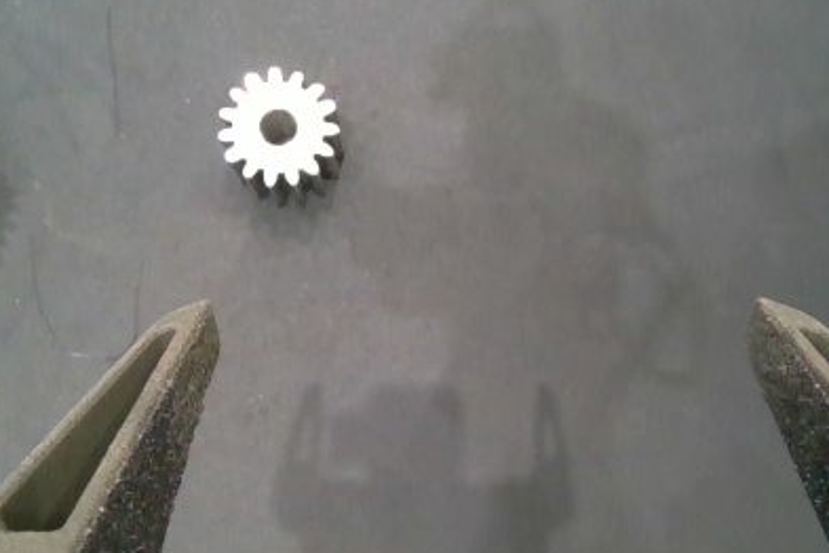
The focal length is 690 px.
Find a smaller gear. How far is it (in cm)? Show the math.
Pixel: (279, 140)
Opposite edges: (226, 147), (338, 126)
Apparent span = sqrt((338 - 226)**2 + (147 - 126)**2) = 114 px
Real span ~ 4.7 cm
Depth = focal length * real span / apparent span = 690 * 4.7 / 114 = 28.4 cm
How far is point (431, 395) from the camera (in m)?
0.31
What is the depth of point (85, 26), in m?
0.31
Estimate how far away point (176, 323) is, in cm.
11.7
